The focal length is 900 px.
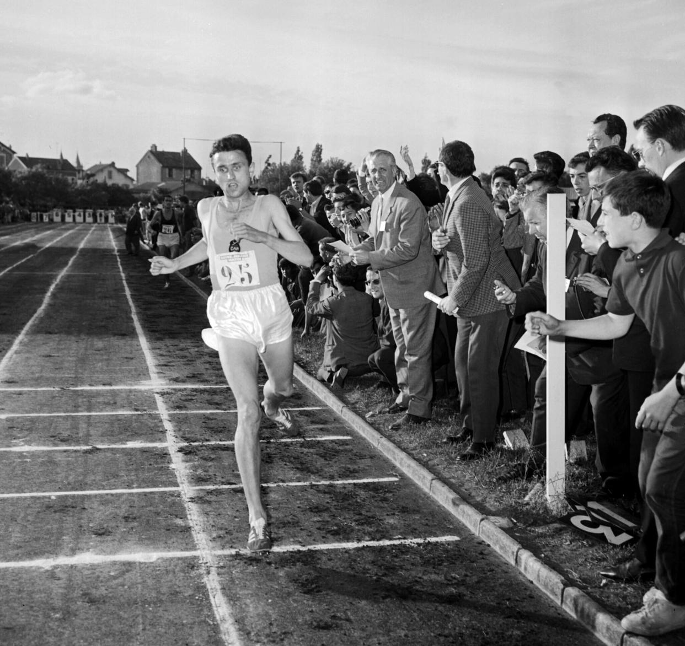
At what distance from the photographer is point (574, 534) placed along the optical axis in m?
5.39

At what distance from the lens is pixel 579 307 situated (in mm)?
6043

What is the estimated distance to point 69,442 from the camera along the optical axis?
7730mm

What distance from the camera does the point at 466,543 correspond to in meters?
5.57

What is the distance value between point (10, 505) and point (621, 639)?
3.99 metres

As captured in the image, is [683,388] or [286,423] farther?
[286,423]

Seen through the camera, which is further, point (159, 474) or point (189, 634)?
point (159, 474)

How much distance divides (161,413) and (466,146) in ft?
13.3

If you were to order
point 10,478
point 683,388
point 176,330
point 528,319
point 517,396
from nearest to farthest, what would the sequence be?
point 683,388
point 528,319
point 10,478
point 517,396
point 176,330

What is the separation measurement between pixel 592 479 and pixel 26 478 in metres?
4.11

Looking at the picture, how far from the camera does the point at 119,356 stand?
12.4 m

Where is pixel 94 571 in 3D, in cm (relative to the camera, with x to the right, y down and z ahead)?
(-137, 137, 493)

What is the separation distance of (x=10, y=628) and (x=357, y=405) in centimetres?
532

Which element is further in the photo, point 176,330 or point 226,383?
point 176,330

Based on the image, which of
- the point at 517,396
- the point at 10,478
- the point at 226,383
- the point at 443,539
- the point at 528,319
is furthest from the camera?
the point at 226,383

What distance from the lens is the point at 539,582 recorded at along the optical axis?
16.1 feet

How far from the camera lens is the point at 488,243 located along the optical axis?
716 centimetres

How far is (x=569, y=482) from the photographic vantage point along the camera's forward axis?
6.21m

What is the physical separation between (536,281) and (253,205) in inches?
84.2

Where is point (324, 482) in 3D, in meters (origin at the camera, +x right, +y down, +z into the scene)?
(-0.13, 1.20, 6.75)

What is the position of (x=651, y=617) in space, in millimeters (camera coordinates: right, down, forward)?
(1396, 1331, 4062)

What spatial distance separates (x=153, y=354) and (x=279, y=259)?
3.45m

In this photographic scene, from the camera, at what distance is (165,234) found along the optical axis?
24.2 m
